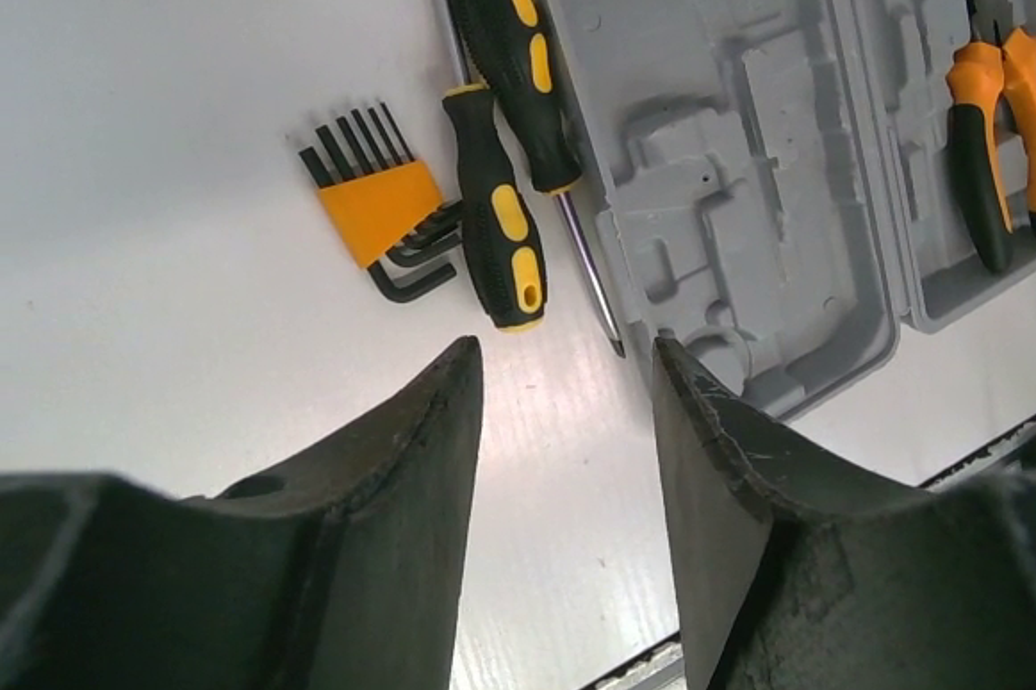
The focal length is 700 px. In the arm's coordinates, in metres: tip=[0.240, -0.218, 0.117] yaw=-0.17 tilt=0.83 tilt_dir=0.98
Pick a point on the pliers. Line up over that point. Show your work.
Pliers: pixel (995, 66)
Spot straight below the gripper: (444, 288)
Offset right in the picture ~ 0.246 m
Offset up in the picture ~ 0.087 m
Picture right, in the arm's axes = (cos(yaw), sin(yaw)) = (cos(-0.17), sin(-0.17)) = (0.986, -0.169)
Picture up, in the arm's axes = (-sin(yaw), cos(yaw)) = (0.169, 0.986)
Move = offset right * picture right + offset up * picture up = 0.246 * (0.986, -0.169) + 0.087 * (0.169, 0.986) = (0.257, 0.044) m
New position = tip + move = (0.240, -0.218) + (0.257, 0.044) = (0.497, -0.174) m
Distance to move = sqrt(0.257**2 + 0.044**2) = 0.261 m
Already lined up (within 0.02 m)? 0.261 >= 0.02, so no
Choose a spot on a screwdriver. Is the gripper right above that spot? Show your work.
Screwdriver: pixel (496, 225)
Spot straight below the gripper: (444, 288)
Offset right in the picture ~ 0.013 m
Offset up in the picture ~ 0.024 m
Picture right, in the arm's axes = (cos(yaw), sin(yaw)) = (cos(-0.17), sin(-0.17)) = (0.986, -0.169)
Picture up, in the arm's axes = (-sin(yaw), cos(yaw)) = (0.169, 0.986)
Move = offset right * picture right + offset up * picture up = 0.013 * (0.986, -0.169) + 0.024 * (0.169, 0.986) = (0.017, 0.021) m
New position = tip + move = (0.240, -0.218) + (0.017, 0.021) = (0.257, -0.197) m
Distance to move = sqrt(0.017**2 + 0.021**2) = 0.027 m
Lined up (within 0.02 m)? 0.027 >= 0.02, so no
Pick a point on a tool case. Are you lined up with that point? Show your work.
Tool case: pixel (755, 57)
Spot straight below the gripper: (444, 288)
Offset right in the picture ~ 0.120 m
Offset up in the picture ~ 0.085 m
Picture right, in the arm's axes = (cos(yaw), sin(yaw)) = (cos(-0.17), sin(-0.17)) = (0.986, -0.169)
Picture up, in the arm's axes = (-sin(yaw), cos(yaw)) = (0.169, 0.986)
Move = offset right * picture right + offset up * picture up = 0.120 * (0.986, -0.169) + 0.085 * (0.169, 0.986) = (0.133, 0.064) m
New position = tip + move = (0.240, -0.218) + (0.133, 0.064) = (0.373, -0.154) m
Distance to move = sqrt(0.133**2 + 0.064**2) = 0.148 m
Lined up (within 0.02 m)? 0.148 >= 0.02, so no
